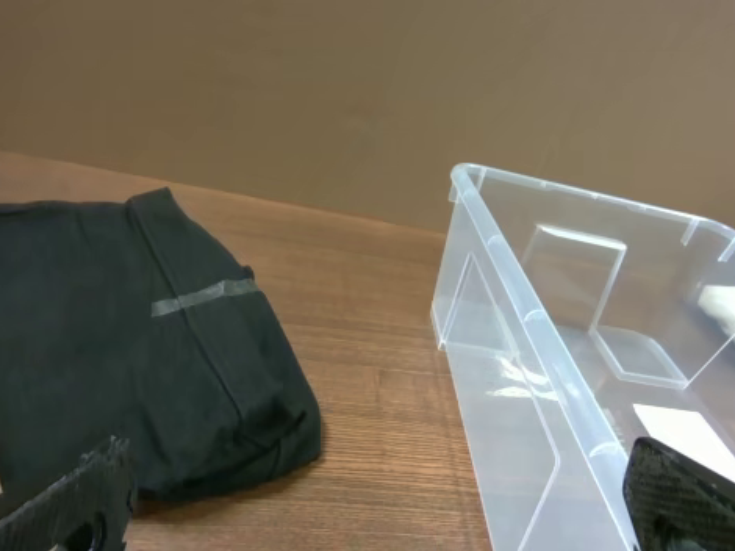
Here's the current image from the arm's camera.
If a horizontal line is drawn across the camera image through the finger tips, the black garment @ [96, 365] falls above it.
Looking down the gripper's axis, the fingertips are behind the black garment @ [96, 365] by 155 millimetres.
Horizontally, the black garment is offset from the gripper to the left.
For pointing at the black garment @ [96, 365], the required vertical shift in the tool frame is down.
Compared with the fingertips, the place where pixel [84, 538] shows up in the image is lower.
